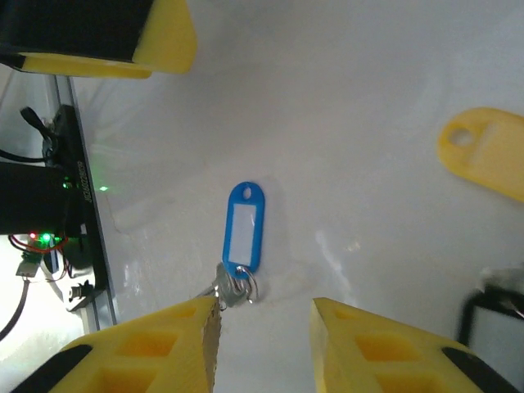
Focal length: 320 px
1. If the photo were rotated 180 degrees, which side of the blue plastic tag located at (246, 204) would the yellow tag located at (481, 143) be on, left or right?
left
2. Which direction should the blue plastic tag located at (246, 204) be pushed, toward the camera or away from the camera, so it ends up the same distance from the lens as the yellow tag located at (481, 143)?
toward the camera
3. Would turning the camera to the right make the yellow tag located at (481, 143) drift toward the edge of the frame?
no
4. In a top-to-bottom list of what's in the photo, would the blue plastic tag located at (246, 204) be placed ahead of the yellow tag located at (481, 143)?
no
